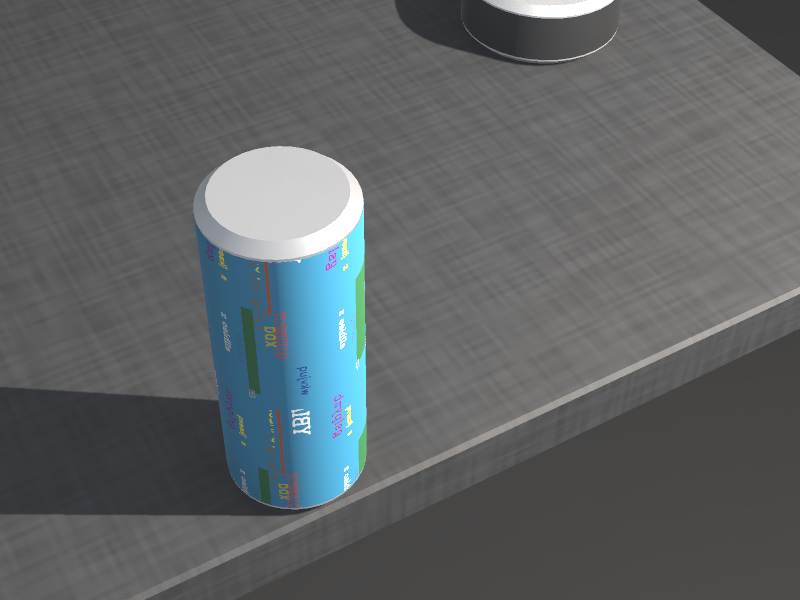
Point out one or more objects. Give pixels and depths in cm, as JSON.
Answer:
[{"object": "can", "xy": [286, 321], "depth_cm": 41.1}]

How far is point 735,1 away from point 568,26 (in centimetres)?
185.6

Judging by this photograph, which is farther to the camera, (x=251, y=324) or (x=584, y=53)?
(x=584, y=53)

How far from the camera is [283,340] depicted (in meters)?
0.417

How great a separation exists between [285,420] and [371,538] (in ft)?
3.776

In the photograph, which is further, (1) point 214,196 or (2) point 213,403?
(2) point 213,403

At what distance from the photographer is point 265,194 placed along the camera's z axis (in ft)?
1.335

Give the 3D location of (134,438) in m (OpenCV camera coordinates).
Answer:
(-0.103, 0.054, 0.509)

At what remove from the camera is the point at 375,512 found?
0.504 metres

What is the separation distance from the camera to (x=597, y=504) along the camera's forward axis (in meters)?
1.608

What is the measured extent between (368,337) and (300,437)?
0.103 metres

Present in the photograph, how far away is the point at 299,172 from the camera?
0.415 metres

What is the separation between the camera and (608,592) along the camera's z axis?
4.990 ft

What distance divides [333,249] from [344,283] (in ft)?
0.059

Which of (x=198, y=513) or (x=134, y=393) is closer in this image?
(x=198, y=513)

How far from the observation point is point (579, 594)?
151.9cm

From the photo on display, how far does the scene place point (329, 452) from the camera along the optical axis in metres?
0.464

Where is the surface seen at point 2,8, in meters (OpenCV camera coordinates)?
(-0.217, -0.159, 0.718)
